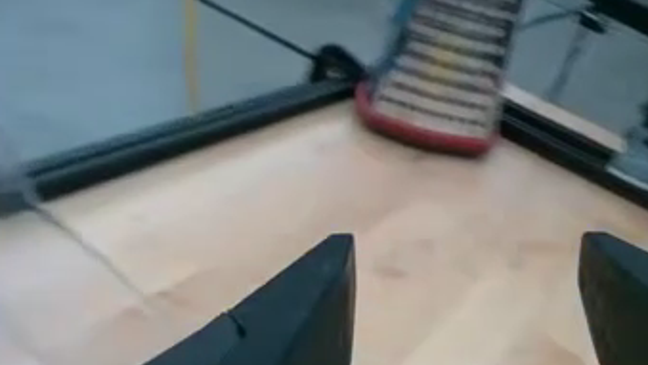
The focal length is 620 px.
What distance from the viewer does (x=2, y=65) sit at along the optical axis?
2.44 metres

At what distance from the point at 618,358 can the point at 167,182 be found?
446 mm

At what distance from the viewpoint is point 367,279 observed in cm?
44.7

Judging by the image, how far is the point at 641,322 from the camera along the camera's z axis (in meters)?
0.08

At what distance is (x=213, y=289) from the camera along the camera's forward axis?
413mm

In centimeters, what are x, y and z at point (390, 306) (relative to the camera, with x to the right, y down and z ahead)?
(4.7, 8.5, 42.9)

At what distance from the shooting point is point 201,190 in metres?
0.50

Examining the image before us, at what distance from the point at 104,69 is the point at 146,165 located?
222.7 centimetres

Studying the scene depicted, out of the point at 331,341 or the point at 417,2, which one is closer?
the point at 331,341

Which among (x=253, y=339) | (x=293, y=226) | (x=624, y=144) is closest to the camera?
(x=253, y=339)

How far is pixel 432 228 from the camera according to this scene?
20.53 inches

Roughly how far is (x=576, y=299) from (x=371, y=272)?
6.61 inches

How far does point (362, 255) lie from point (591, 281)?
0.38m

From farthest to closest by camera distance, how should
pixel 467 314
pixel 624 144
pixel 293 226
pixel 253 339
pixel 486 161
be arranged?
pixel 624 144
pixel 486 161
pixel 293 226
pixel 467 314
pixel 253 339

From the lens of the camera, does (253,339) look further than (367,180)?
No

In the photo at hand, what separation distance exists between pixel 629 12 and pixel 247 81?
1947 millimetres

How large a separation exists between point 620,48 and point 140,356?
4421 millimetres

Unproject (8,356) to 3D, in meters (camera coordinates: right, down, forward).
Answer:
(-0.159, 0.088, 0.346)

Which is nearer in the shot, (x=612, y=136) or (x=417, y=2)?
(x=417, y=2)

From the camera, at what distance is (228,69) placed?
282.9 centimetres

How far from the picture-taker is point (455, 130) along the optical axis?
622mm

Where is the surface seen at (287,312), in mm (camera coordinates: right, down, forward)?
(-4, 16, 78)

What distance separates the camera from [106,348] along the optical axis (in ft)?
1.18
